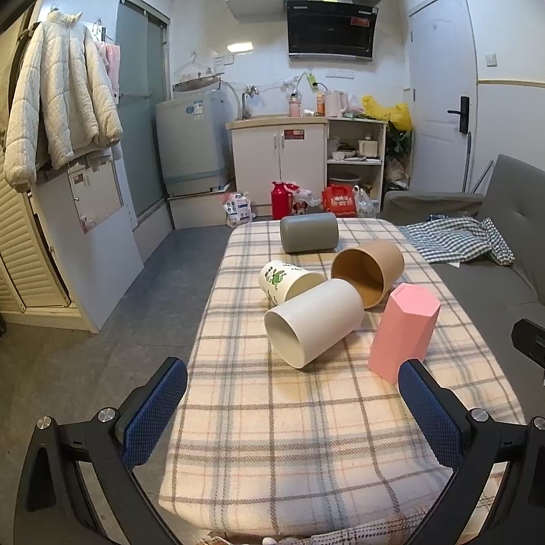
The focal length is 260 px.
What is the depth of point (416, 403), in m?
0.086
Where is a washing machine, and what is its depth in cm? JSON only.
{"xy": [193, 143], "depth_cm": 159.5}
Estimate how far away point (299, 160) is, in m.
1.815
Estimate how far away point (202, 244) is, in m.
1.738
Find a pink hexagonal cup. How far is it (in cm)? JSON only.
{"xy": [404, 338], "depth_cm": 22.7}
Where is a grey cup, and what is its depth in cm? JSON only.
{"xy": [309, 232], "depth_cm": 46.0}
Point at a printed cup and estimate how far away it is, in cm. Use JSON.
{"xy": [287, 281], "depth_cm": 31.4}
